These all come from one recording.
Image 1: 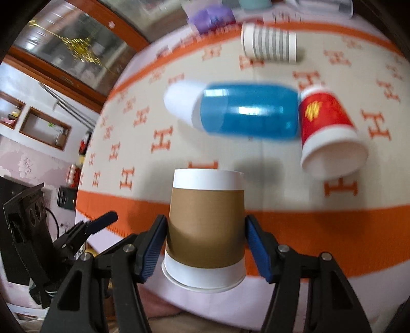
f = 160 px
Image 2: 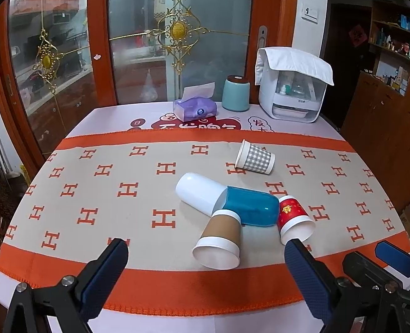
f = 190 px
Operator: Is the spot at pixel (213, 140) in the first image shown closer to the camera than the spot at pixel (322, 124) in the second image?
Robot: Yes.
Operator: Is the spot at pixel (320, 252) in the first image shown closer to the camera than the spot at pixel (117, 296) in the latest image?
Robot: Yes.
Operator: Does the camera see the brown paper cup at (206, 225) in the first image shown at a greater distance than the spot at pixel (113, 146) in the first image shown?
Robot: No.
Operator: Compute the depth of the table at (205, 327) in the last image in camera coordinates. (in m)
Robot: 0.206 m.
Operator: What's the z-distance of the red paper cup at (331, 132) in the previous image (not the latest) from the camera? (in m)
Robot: 0.085 m.
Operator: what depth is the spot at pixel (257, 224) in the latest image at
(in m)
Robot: 0.332 m.
